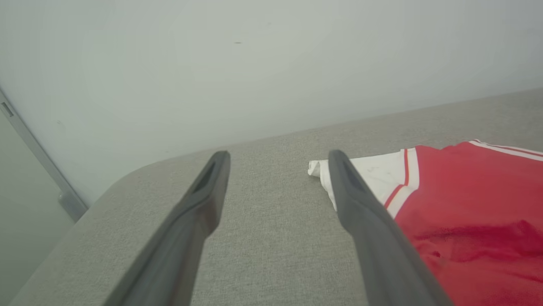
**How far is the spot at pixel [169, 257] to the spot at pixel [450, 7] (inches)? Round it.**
26 in

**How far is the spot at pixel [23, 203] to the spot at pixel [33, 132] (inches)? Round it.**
8 in

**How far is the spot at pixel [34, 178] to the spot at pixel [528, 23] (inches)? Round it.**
51 in

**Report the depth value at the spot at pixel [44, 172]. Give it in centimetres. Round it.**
72 cm

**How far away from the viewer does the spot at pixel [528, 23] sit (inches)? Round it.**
19 in

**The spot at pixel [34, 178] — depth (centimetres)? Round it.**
69 cm

